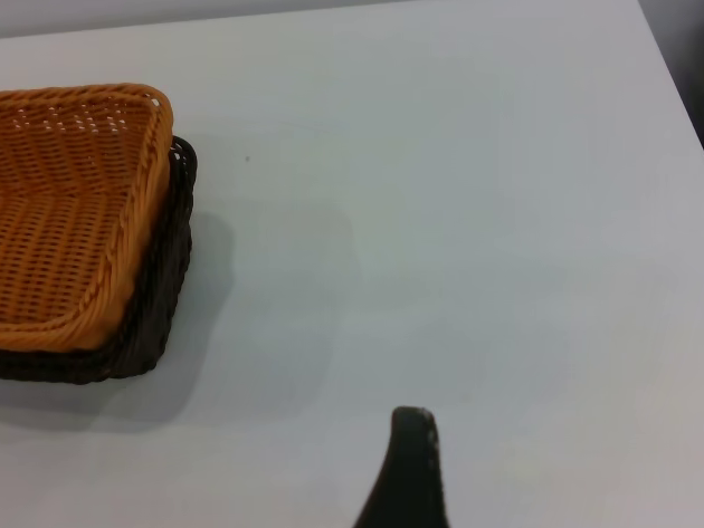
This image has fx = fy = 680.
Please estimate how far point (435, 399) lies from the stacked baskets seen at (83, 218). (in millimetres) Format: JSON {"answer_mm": 316}
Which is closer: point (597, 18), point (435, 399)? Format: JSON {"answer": "point (435, 399)"}
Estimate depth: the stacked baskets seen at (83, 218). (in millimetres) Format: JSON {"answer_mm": 554}
